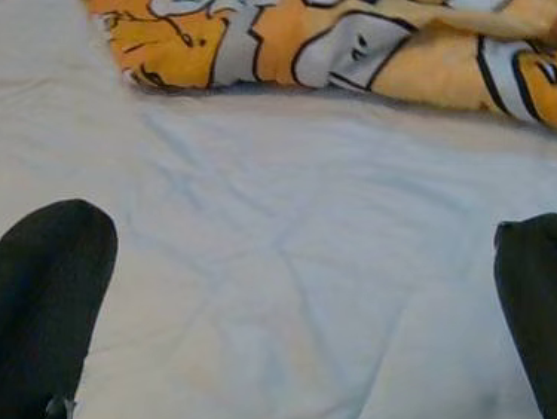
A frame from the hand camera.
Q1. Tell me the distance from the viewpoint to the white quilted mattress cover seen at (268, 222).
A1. Around 43.8 centimetres

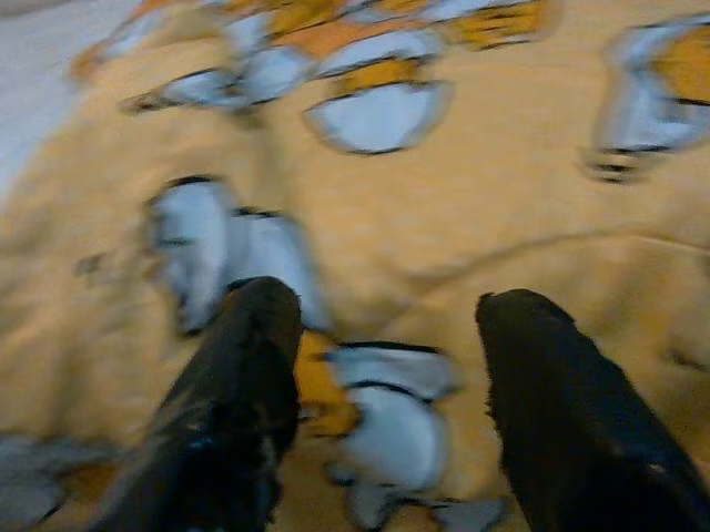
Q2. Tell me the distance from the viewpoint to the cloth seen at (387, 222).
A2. Around 32.7 centimetres

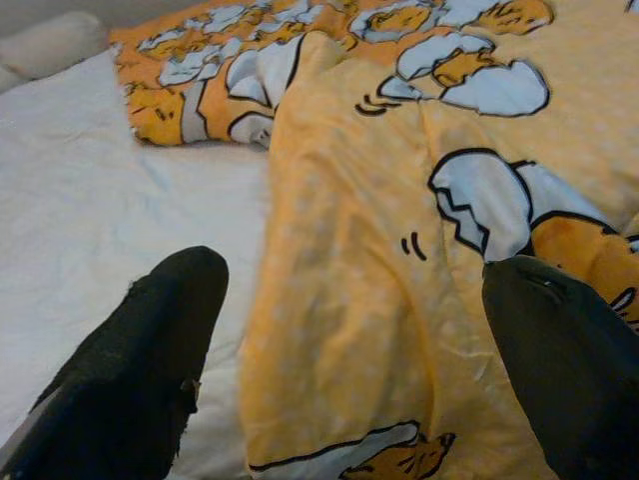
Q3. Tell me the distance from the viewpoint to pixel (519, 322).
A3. Around 8.5 centimetres

